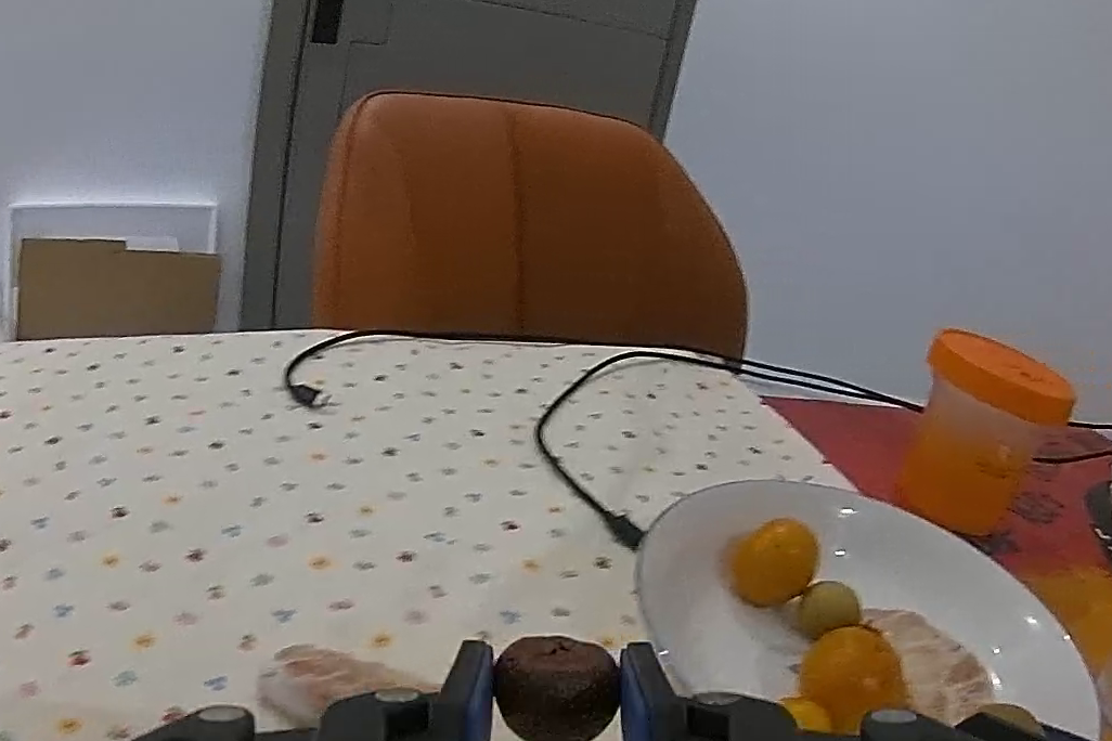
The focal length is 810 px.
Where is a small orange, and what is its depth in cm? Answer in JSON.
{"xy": [771, 567], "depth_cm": 33.1}
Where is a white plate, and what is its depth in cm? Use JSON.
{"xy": [987, 600], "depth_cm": 34.3}
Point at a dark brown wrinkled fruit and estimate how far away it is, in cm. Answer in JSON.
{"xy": [554, 684], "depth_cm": 13.2}
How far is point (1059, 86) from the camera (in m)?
0.782
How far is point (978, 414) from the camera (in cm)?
43.4
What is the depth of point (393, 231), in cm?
58.4
